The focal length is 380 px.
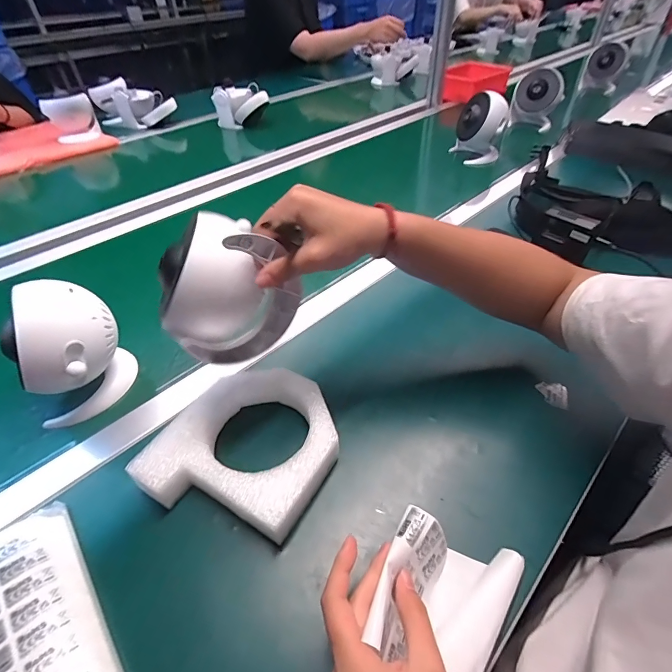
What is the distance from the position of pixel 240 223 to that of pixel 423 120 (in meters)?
1.048

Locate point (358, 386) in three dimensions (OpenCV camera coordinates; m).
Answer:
(0.026, 0.060, 0.455)

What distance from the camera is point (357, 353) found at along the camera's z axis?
47.3 centimetres

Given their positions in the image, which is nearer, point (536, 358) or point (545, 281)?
point (545, 281)

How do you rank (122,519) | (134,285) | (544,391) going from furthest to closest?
1. (134,285)
2. (544,391)
3. (122,519)

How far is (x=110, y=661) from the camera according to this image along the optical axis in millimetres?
265

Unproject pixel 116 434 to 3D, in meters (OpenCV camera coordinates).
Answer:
(-0.245, 0.110, 0.427)

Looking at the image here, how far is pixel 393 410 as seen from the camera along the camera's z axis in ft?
1.409

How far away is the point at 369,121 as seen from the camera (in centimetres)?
110.7

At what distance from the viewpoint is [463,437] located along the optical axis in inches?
15.52

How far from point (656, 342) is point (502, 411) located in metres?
0.175

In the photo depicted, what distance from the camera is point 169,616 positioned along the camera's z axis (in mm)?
293

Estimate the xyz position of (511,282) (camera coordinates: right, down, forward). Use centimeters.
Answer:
(16.7, -5.1, 36.3)

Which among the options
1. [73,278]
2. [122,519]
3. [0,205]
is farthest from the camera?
[0,205]

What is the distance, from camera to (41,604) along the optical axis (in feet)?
0.910

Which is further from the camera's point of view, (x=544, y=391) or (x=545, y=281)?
(x=544, y=391)

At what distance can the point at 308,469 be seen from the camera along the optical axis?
33.3 centimetres

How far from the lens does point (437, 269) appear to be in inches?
13.99

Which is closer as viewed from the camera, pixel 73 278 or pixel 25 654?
pixel 25 654

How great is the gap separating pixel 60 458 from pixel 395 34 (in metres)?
1.738

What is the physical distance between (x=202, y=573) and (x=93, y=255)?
63.0 centimetres

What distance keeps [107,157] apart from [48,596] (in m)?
1.206

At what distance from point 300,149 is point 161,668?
1019 millimetres
